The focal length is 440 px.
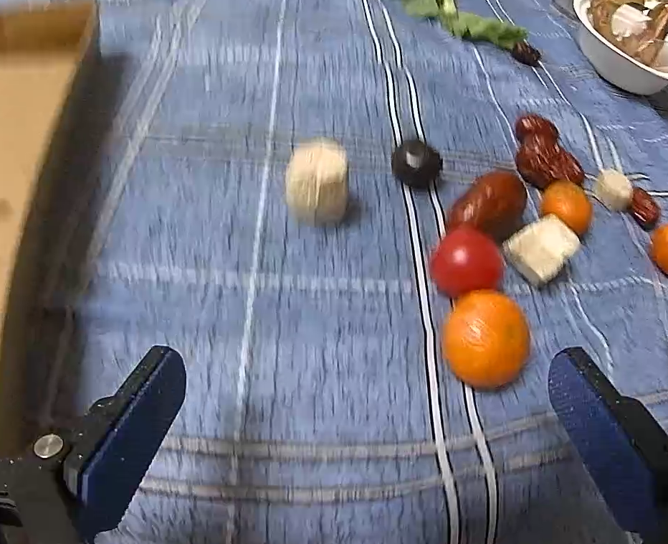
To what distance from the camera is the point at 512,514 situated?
0.14m

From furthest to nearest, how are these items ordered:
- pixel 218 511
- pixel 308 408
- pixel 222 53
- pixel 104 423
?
pixel 222 53
pixel 308 408
pixel 218 511
pixel 104 423

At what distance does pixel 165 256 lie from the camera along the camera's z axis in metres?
0.17

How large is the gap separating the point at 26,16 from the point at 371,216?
0.826ft

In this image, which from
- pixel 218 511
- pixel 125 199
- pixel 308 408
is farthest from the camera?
pixel 125 199

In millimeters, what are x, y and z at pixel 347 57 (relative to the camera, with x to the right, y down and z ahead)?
(8, -145, 274)

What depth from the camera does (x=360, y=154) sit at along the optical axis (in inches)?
8.87

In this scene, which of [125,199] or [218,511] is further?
[125,199]

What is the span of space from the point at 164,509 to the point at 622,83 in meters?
0.47

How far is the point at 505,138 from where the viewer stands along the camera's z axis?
0.844 feet

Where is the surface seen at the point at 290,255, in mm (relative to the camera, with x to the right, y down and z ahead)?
(-18, -7, 184)

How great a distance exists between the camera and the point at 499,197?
18.9 cm

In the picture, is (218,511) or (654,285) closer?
(218,511)

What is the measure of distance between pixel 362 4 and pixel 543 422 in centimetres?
34.4

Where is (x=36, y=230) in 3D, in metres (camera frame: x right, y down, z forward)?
(-0.123, -0.013, 0.151)

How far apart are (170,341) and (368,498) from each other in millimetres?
89

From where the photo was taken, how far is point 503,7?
1.321 ft

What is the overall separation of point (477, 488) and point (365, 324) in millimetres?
77

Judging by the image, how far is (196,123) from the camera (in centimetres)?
21.7

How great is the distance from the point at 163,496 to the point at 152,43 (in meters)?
0.27

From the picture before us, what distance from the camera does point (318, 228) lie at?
0.19 metres

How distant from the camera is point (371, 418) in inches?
5.98

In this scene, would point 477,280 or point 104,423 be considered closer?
point 104,423
